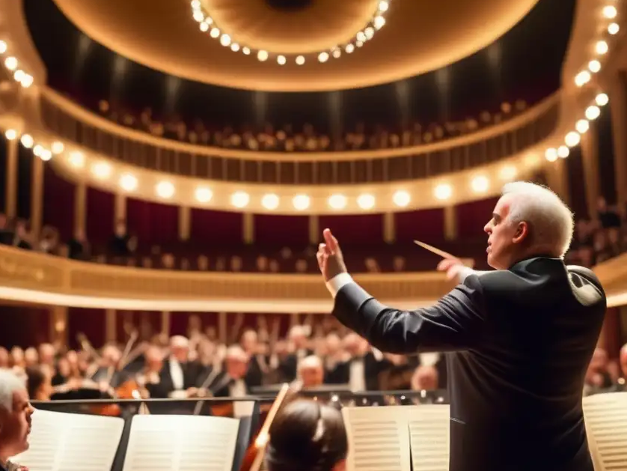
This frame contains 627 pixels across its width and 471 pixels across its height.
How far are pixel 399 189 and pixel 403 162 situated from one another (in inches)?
44.6

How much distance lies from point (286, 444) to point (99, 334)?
1581cm

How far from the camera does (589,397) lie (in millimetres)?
3332

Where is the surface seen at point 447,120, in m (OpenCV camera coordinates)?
(3.63, -3.10, 19.52)

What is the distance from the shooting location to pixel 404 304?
1715 centimetres

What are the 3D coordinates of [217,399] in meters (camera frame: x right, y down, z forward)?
(-0.45, 0.77, 3.31)

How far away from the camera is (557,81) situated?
16908mm

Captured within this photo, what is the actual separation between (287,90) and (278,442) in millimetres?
18698

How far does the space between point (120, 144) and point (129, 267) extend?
140 inches

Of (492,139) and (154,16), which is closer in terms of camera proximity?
(154,16)

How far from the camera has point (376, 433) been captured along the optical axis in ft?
10.4

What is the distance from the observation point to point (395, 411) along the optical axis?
3.23 meters

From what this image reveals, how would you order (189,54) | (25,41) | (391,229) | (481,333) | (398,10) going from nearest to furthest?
(481,333), (25,41), (398,10), (189,54), (391,229)

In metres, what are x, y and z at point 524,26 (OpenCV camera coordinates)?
(4.59, -4.54, 15.77)

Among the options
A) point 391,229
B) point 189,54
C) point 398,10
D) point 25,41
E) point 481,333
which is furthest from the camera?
point 391,229

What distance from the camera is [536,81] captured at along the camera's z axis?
1767 cm

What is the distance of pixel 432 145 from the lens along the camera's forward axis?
1886 cm

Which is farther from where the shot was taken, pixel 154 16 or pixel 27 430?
pixel 154 16

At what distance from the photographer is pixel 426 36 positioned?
616 inches

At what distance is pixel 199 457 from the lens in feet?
10.3

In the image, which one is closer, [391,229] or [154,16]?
[154,16]

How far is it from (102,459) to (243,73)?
51.5 feet

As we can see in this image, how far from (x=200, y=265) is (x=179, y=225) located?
136 inches
